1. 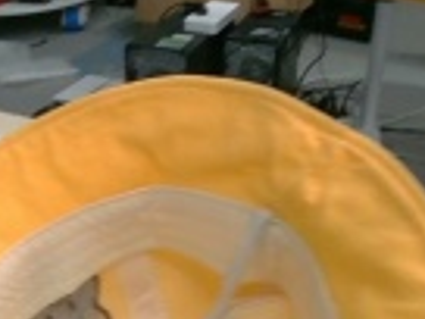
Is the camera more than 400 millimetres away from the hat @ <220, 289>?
No.
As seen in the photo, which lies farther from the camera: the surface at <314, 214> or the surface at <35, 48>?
The surface at <35, 48>.
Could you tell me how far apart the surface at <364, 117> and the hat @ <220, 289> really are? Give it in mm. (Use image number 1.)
1677 millimetres.
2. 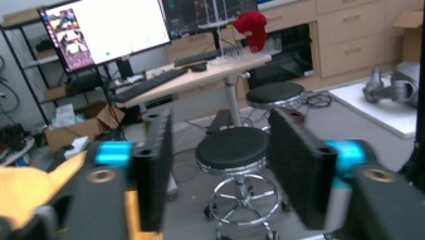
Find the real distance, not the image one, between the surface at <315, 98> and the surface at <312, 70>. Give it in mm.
297 millimetres.
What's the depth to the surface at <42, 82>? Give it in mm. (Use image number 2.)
2832 millimetres.
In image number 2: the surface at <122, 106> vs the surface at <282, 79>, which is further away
The surface at <282, 79>.
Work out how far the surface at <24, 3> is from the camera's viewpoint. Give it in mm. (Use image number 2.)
2469 millimetres.
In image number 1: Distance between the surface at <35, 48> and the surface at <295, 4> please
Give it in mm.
1044 millimetres.
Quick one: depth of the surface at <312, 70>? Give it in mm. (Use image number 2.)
2511 millimetres.
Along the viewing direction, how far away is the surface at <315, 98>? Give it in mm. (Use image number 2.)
2387 millimetres.
